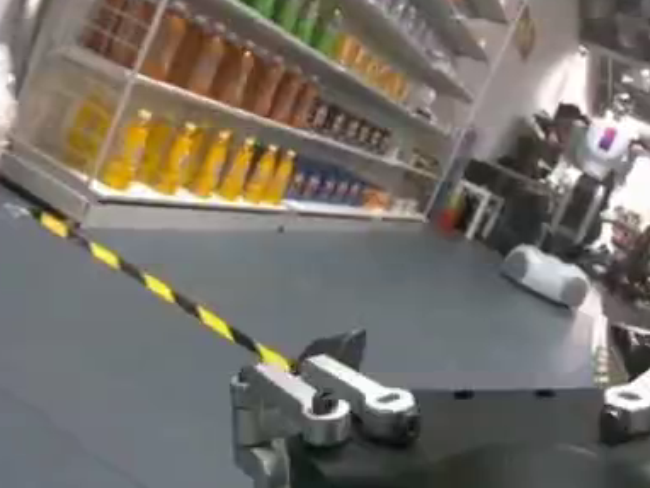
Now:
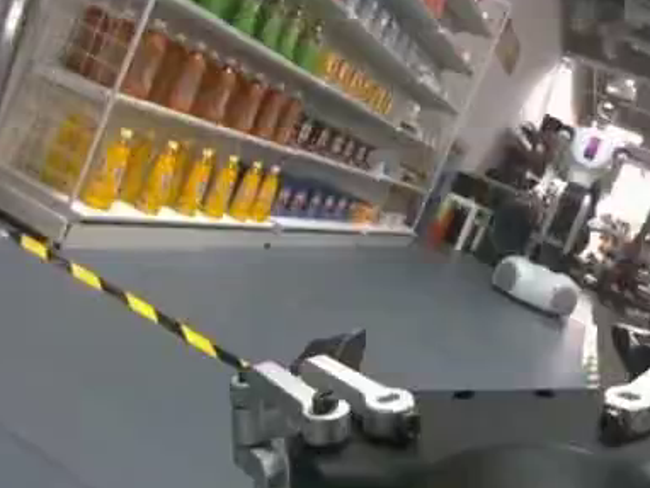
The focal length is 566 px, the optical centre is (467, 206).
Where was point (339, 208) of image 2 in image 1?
[352, 193]
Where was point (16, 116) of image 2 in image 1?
[37, 95]
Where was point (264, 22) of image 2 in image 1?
[282, 5]
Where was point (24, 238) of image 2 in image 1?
[44, 217]
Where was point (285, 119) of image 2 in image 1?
[301, 103]
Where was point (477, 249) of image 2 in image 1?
[487, 237]
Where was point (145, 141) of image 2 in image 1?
[163, 123]
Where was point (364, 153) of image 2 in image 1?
[379, 139]
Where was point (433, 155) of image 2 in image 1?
[446, 142]
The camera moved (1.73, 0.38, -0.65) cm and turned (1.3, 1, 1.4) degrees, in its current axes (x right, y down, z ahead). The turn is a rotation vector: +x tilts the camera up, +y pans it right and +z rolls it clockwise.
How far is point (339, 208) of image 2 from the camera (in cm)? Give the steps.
Match in image 1: (352, 193)
Lens distortion: small
Corrected for the turn = (352, 193) rotated by (-1.3, -1, -1.4) degrees = (342, 209)
Shift in x = 342 - 339 = 3 px, too small to triangulate
Depth by eye ≈ 311.8 cm
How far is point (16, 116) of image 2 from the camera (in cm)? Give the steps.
Match in image 1: (37, 95)
Lens distortion: too large to triangulate
Depth by eye ≈ 140.7 cm
